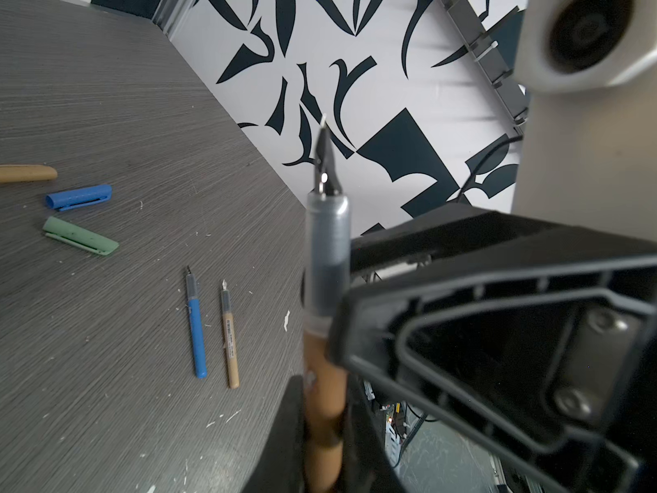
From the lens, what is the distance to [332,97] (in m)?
0.591

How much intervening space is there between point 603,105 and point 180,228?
0.393 metres

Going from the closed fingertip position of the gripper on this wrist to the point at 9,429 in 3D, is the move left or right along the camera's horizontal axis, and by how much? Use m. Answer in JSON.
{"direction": "left", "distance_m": 0.211}

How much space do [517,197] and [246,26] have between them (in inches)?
26.22

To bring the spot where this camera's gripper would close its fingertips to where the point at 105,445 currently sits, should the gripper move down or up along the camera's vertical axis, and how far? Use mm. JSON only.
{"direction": "down", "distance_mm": 98}

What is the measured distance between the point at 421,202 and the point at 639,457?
61.0 cm

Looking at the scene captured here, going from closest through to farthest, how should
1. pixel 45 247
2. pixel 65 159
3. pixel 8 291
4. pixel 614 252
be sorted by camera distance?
pixel 614 252, pixel 8 291, pixel 45 247, pixel 65 159

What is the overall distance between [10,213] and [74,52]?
0.268 metres

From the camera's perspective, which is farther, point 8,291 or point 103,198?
point 103,198

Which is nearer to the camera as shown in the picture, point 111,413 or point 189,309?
point 111,413

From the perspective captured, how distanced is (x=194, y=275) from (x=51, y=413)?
0.167 metres

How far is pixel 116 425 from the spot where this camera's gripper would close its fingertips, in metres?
0.232

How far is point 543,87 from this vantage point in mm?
95

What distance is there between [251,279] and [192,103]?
0.347m

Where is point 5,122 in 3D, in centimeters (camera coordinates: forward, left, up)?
(26.0, 32.3, 11.6)

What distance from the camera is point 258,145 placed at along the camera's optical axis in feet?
2.219

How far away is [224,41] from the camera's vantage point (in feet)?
1.933

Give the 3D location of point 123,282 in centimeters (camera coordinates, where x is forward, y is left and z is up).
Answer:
(27.7, 21.1, -3.4)

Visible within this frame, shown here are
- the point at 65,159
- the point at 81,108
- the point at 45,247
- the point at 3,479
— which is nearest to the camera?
the point at 3,479

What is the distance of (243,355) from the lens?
1.128 feet

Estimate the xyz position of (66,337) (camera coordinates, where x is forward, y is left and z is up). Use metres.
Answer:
(0.225, 0.219, -0.071)

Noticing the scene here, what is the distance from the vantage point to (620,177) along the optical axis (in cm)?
8.6

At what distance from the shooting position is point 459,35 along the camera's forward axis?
49.9cm

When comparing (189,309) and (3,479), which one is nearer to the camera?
(3,479)

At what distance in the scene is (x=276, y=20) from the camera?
55.1cm

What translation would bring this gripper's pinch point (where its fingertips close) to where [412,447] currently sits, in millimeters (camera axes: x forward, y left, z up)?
(416, -153, -289)

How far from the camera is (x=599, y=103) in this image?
0.284ft
